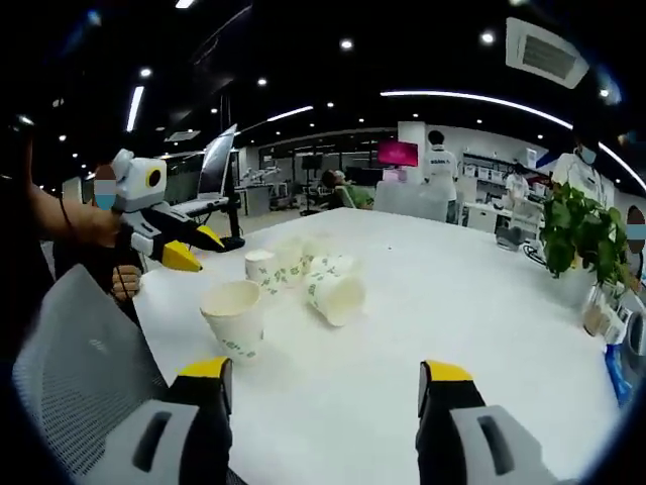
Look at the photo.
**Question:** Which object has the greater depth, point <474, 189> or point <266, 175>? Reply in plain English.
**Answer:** Probably point <266, 175>.

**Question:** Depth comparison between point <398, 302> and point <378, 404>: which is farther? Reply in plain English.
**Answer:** Point <398, 302> lies farther out.

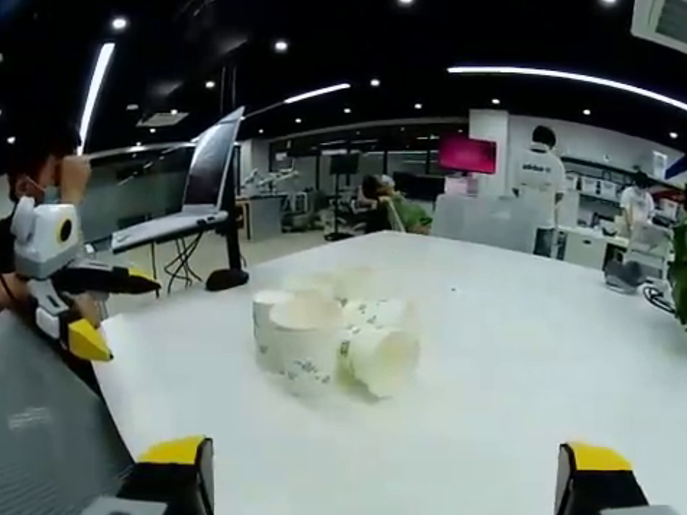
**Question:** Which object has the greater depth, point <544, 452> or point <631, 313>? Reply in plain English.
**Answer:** Probably point <631, 313>.

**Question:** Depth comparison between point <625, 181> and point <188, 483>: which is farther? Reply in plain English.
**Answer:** Point <625, 181> lies farther out.

